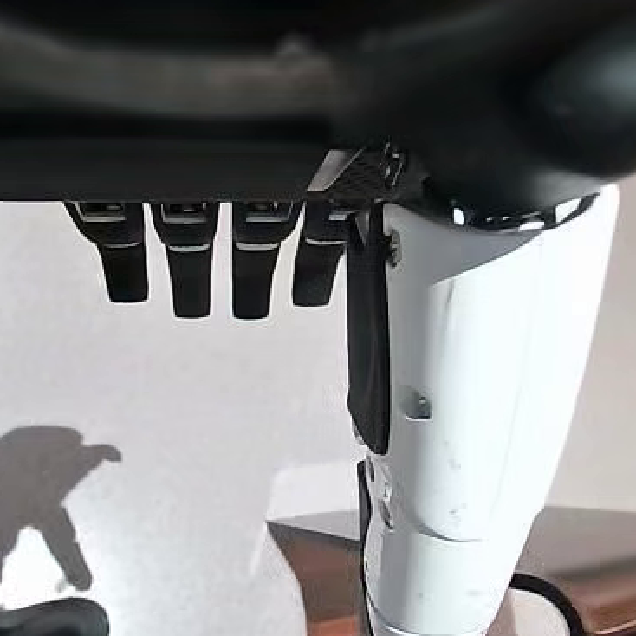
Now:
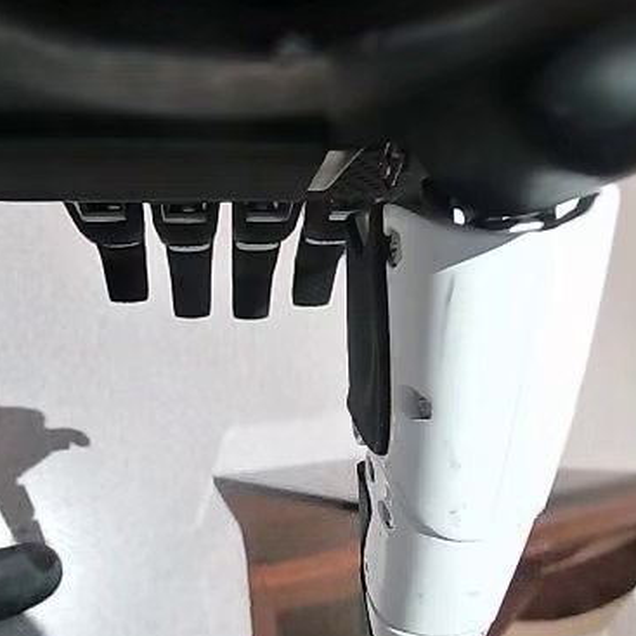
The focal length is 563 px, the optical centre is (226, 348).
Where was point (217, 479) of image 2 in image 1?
[271, 524]
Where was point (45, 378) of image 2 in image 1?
[92, 418]
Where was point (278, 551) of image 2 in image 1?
[338, 606]
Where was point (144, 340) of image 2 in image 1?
[193, 378]
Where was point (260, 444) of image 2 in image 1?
[316, 488]
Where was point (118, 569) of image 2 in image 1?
[168, 624]
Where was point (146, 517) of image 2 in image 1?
[196, 567]
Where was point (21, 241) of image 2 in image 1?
[69, 279]
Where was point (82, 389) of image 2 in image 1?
[129, 429]
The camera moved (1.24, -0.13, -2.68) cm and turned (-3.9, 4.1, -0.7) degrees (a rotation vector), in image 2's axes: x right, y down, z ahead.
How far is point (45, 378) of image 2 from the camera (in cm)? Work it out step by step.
Same point in image 1: (92, 418)
Lens distortion: small
Without the rotation = (92, 418) rotated by (3.9, -4.1, 0.7) degrees = (49, 378)
Disparity in x = 49 - 45 = 4 px, too small to triangulate
Depth by eye ≈ 57.7 cm
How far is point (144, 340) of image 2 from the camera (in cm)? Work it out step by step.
Same point in image 1: (193, 378)
Lens distortion: small
Without the rotation = (193, 378) rotated by (3.9, -4.1, 0.7) degrees = (152, 339)
Disparity in x = 152 - 144 = 8 px, too small to triangulate
Depth by eye ≈ 62.8 cm
